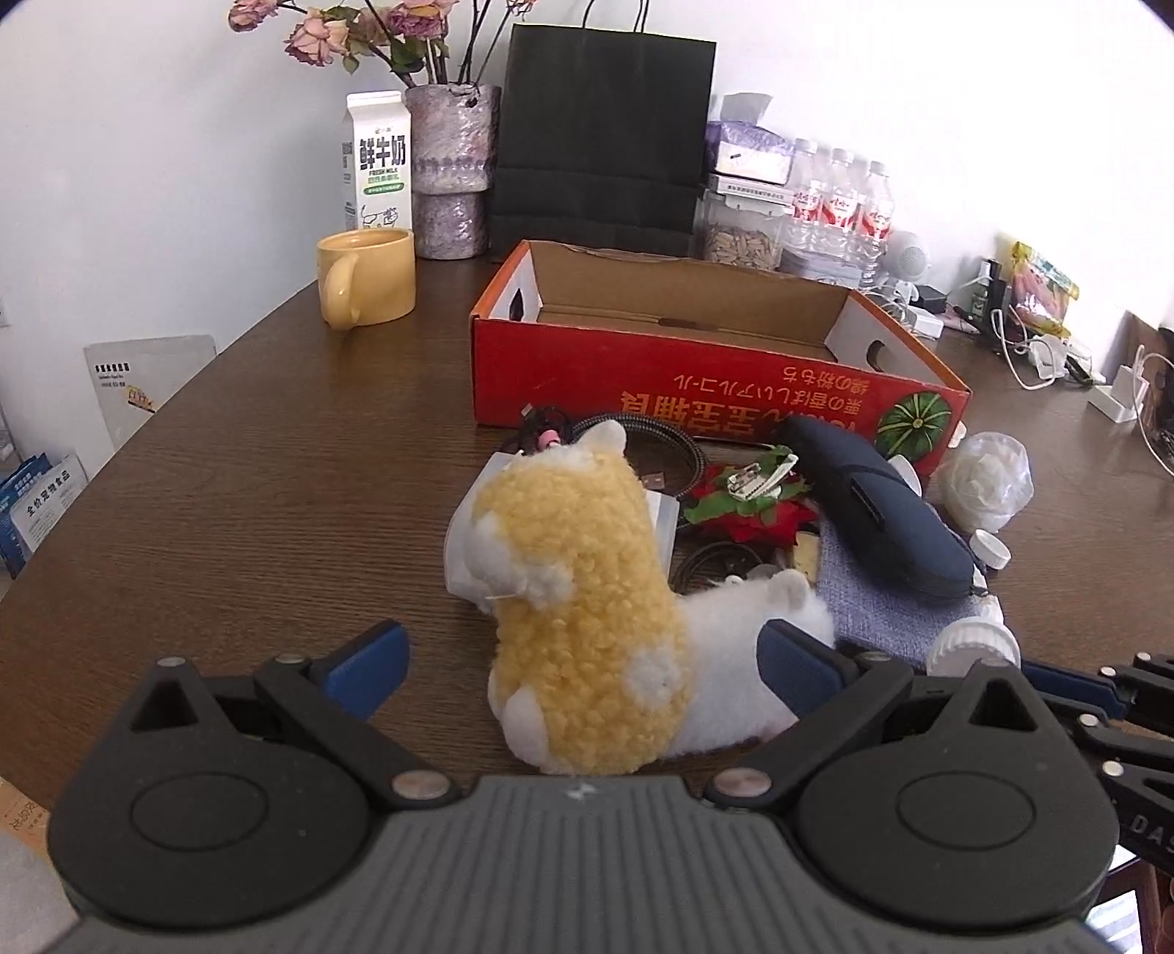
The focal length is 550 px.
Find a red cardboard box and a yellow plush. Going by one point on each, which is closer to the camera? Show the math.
Red cardboard box: at (711, 349), depth ≈ 29.6 cm
Yellow plush: at (593, 667), depth ≈ 14.2 cm
Compare the depths: 14.2 < 29.6
Closer: yellow plush
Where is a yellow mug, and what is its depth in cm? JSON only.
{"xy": [365, 266], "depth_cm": 42.9}
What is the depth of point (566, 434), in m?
0.299
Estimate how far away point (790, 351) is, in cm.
49.8
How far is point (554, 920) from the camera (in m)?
0.038
